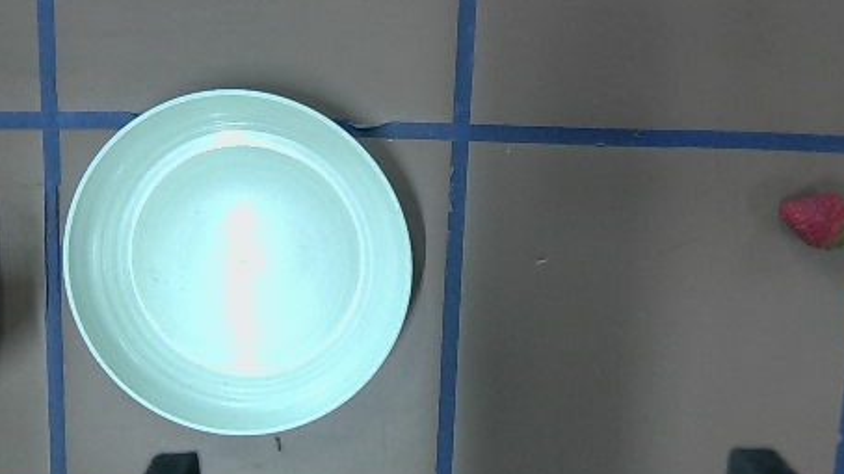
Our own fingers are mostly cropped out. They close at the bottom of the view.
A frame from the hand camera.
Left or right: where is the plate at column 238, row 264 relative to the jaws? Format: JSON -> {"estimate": "left"}
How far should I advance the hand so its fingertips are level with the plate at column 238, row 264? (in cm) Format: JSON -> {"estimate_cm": 34.9}
